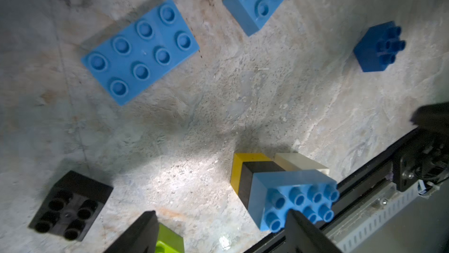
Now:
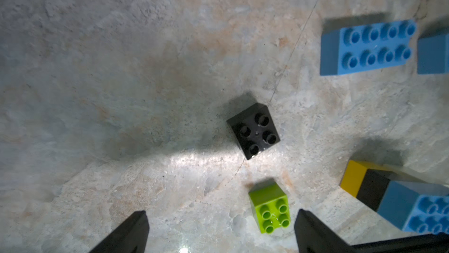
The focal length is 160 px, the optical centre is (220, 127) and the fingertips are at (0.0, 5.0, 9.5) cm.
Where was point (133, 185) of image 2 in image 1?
out of view
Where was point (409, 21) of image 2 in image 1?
[163, 4]
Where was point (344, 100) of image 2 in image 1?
[178, 109]
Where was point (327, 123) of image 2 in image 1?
[174, 140]
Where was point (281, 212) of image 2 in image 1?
out of view
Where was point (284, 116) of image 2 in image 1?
[116, 163]
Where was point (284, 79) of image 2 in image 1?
[85, 131]
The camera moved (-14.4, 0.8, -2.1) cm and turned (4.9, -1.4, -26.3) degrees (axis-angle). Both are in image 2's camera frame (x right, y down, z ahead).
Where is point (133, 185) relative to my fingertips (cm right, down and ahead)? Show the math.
Same point in image 1: out of view, so can't triangulate
Depth by eye ≈ 14.0 cm
Right of the camera ≈ -7.7 cm
Down from the camera ≈ 4.7 cm
From the fingertips = (right, down, depth) - fingertips = (-7.7, 4.7, 14.0) - (0.0, 5.0, 9.5) = (-7.7, -0.3, 4.5) cm
Between the fingers? no
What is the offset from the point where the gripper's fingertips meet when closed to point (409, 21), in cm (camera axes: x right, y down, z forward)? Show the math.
Same point in image 1: (163, 4)
Lens distortion: small
Corrected for the turn = (163, 4) rotated by (-4.9, 1.4, 26.3) degrees = (224, 14)
Disparity in x = 224 - 409 = -185 px
Pixels from centre = 224 - 220 = 4 px
Depth = (focal length * move right - pixels from centre * move ahead) / disparity = (160 * (-14.4) - 4 * (-2.1)) / (-185) = (-2304 - (-8.4)) / (-185) = -2295.6 / (-185) = 12.4 cm
Right of the camera ≈ 14.7 cm
Down from the camera ≈ -7.7 cm
From the fingertips = (right, down, depth) - fingertips = (14.7, -7.7, 12.4) - (0.0, 5.0, 9.5) = (14.7, -12.7, 2.9) cm
Between the fingers? no
